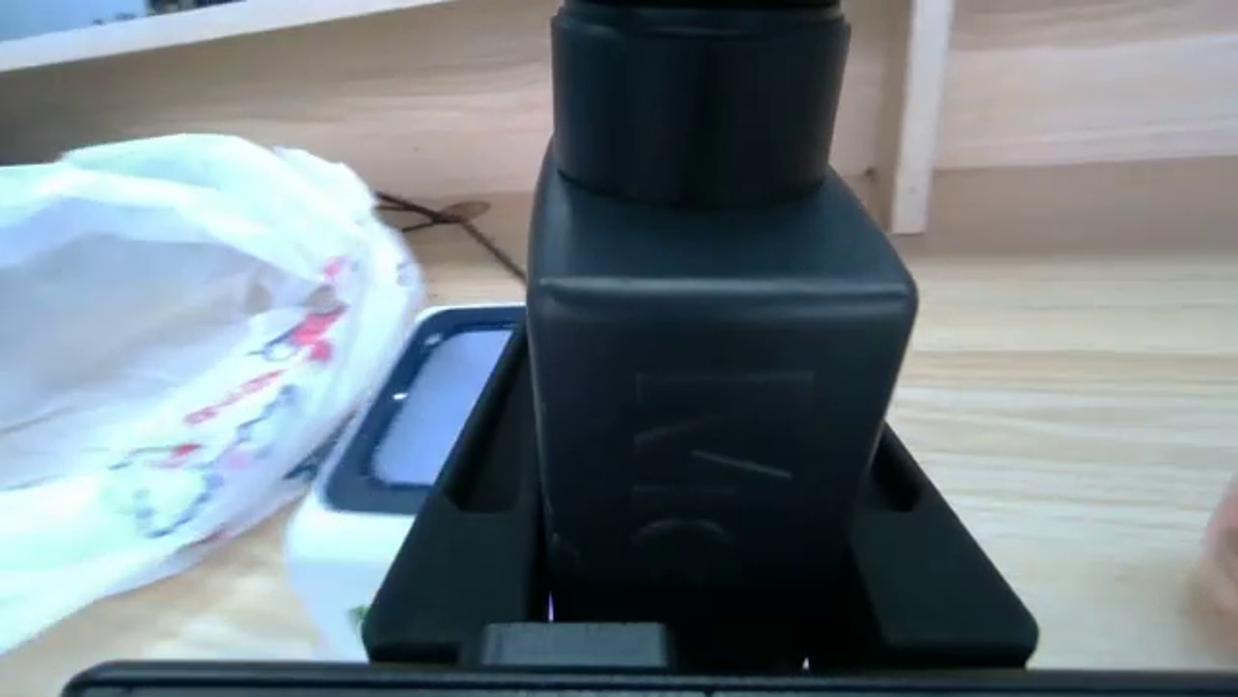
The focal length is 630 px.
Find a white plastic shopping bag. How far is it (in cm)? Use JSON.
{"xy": [213, 281], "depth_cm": 42.9}
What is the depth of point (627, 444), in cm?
6.4
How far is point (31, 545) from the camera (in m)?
0.23
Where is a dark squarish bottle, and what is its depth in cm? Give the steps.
Pixel: (724, 289)
Endpoints: (529, 313), (913, 313)
Apparent span = 913 - 529 = 384 px
Real span ~ 3.5 cm
Distance = focal length * real span / apparent span = 630 * 3.5 / 384 = 5.7 cm
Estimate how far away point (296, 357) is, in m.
0.37
